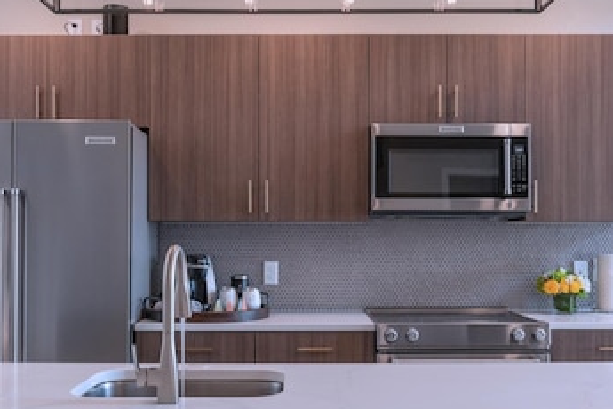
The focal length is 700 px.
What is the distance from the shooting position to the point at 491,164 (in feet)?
11.1

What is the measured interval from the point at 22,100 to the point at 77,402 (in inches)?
85.5

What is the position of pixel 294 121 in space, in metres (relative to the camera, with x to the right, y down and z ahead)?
(-0.06, -0.40, 3.44)

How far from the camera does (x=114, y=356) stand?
3.04 metres

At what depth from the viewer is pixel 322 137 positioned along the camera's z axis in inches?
135

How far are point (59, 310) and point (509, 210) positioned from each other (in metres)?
2.10

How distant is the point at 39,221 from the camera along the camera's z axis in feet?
9.93

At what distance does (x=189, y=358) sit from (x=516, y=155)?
1.80 m

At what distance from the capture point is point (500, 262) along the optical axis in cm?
376

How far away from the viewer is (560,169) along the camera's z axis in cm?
344

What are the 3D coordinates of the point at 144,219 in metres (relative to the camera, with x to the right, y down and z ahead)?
(-0.77, 0.07, 3.37)

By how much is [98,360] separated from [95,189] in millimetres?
734

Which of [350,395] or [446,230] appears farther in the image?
[446,230]

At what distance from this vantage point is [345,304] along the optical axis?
12.4ft

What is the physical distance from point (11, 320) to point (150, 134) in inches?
42.3

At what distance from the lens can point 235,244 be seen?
3.77 m

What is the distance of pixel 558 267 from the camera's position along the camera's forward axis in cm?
375

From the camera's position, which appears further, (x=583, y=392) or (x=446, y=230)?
(x=446, y=230)

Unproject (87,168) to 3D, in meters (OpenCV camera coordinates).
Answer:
(-0.94, -0.16, 3.04)

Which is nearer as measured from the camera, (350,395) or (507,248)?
(350,395)

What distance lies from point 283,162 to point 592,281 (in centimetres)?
177
